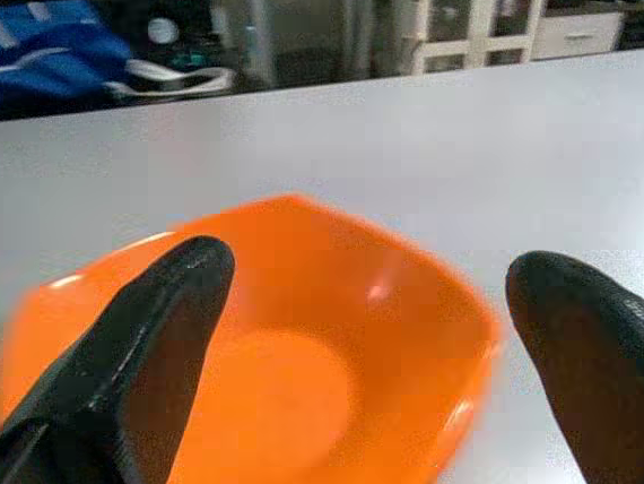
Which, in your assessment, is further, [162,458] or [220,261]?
[220,261]

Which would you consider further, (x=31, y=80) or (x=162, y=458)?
(x=31, y=80)

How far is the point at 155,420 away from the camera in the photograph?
2.68 inches

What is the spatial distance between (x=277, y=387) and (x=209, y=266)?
0.147 metres

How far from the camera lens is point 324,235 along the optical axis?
259 mm

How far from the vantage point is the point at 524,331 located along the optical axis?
0.097 meters

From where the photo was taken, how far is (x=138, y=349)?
6.5 centimetres

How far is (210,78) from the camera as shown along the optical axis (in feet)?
2.526

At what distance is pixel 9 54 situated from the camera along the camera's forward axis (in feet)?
1.967

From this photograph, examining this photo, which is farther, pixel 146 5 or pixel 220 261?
pixel 146 5

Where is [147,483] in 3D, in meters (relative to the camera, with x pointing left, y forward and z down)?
(0.025, 0.068, 0.035)

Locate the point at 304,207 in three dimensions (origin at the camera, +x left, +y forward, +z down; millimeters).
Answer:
(10, 262, -20)

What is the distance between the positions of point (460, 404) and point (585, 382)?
86mm

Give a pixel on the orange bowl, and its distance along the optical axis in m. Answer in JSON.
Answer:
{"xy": [306, 379], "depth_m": 0.228}

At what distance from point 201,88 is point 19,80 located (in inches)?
9.76

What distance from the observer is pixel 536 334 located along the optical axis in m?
0.093

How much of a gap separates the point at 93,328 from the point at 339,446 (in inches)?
6.00

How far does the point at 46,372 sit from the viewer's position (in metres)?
0.063
